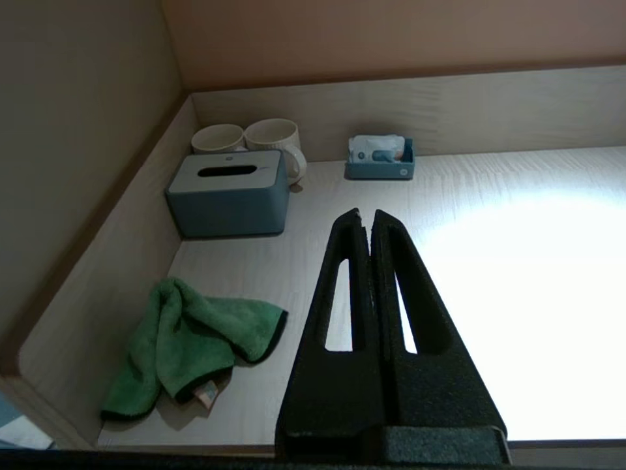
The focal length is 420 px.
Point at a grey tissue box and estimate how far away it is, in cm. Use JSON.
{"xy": [227, 193], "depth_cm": 59.9}
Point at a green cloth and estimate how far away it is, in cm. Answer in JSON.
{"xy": [195, 327], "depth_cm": 47.6}
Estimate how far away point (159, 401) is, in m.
0.455
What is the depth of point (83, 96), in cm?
45.4
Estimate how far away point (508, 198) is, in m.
0.687
